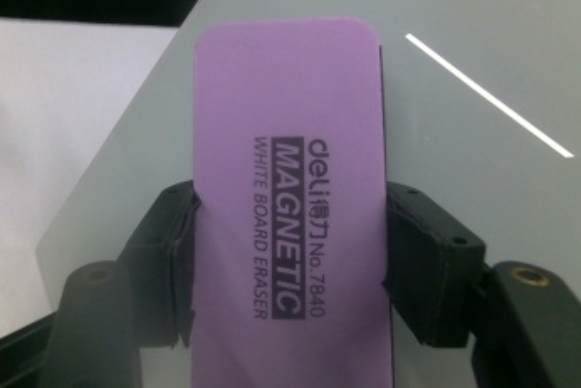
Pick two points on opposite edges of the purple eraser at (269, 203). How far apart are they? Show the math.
Actual size: about 4.5 cm
Endpoints: (202, 203), (385, 203)
Apparent size = 385 - 202 = 183 px
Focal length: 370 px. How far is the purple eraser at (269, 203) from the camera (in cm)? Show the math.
Depth = focal length * actual size / apparent size = 370 * 4.5 / 183 = 9.1 cm
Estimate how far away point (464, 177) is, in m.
0.120
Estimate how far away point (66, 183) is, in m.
0.294
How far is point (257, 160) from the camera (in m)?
0.090
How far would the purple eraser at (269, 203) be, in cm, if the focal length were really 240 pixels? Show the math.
Depth = focal length * actual size / apparent size = 240 * 4.5 / 183 = 5.9 cm
